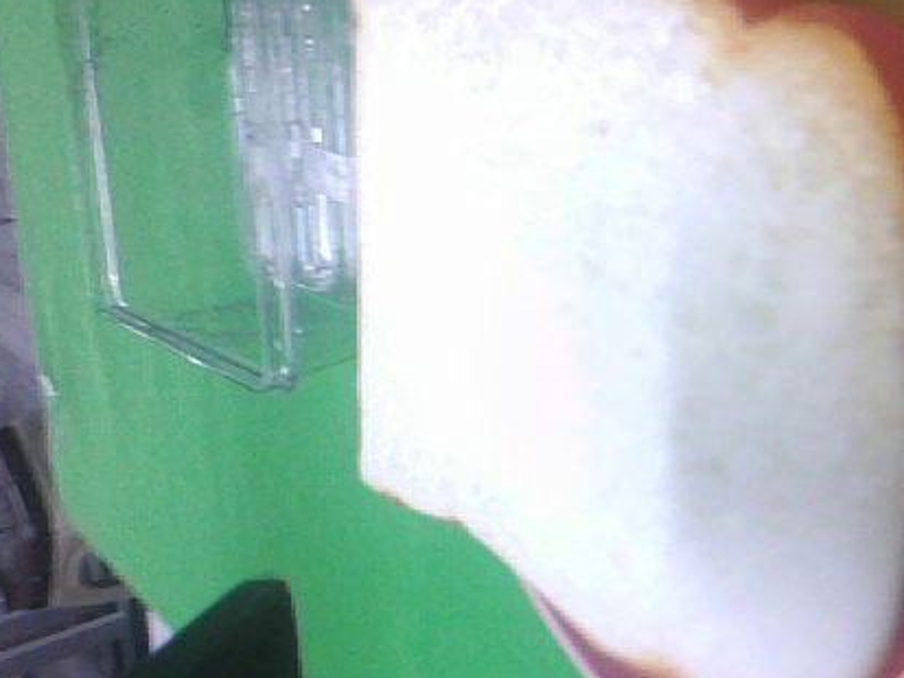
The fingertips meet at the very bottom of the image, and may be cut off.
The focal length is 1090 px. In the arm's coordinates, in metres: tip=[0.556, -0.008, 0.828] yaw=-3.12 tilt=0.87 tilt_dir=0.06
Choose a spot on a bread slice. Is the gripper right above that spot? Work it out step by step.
Bread slice: pixel (646, 307)
Where the gripper would land: (779, 553)
Offset right in the image ≈ -0.024 m
Offset up in the image ≈ 0.027 m
Image right, in the arm's axes = (cos(yaw), sin(yaw)) = (cos(-3.12), sin(-3.12)) = (-1.000, -0.022)
Image up, in the arm's axes = (-sin(yaw), cos(yaw)) = (0.022, -1.000)
Move = offset right · image right + offset up · image up = -0.024 · (-1.000, -0.022) + 0.027 · (0.022, -1.000) = (0.025, -0.026) m
New position = tip + move = (0.556, -0.008) + (0.025, -0.026) = (0.581, -0.034) m
Length of the move = √(0.025² + (-0.026)²) = 0.036 m
Lined up (within 0.02 m)? 0.036 ≥ 0.02, so no
